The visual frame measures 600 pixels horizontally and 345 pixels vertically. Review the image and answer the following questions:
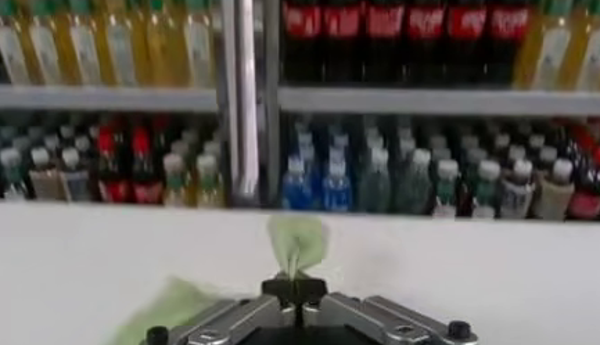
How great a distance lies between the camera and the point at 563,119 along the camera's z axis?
41.62 inches

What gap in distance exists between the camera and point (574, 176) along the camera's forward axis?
3.018 ft

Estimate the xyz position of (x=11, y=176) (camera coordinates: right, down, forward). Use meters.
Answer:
(-0.629, 0.009, 0.972)

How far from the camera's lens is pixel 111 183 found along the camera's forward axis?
95.1 cm

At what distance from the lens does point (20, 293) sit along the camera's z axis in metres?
0.28

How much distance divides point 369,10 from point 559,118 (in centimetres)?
55.4

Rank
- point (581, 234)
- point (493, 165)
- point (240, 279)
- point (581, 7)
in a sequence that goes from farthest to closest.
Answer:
point (493, 165), point (581, 7), point (581, 234), point (240, 279)

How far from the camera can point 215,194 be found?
3.143 feet

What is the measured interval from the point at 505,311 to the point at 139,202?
0.83 m

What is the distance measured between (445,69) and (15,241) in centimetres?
75.4

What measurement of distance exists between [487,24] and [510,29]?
4.0 cm

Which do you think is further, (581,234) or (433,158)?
(433,158)

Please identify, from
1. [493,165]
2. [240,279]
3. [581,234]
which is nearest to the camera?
[240,279]

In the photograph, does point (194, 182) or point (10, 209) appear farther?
point (194, 182)

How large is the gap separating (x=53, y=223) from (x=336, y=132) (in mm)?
789

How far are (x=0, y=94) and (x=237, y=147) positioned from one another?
0.50m

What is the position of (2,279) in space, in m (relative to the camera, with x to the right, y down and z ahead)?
(-0.193, 0.069, 0.286)

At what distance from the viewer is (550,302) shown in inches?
11.00

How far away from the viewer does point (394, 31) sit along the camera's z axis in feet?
2.71

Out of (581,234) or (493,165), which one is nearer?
(581,234)

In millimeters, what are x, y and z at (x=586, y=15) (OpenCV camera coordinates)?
(488, -266, 806)

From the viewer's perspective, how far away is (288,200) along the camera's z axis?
3.078ft

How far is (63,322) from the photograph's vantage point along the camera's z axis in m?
0.26
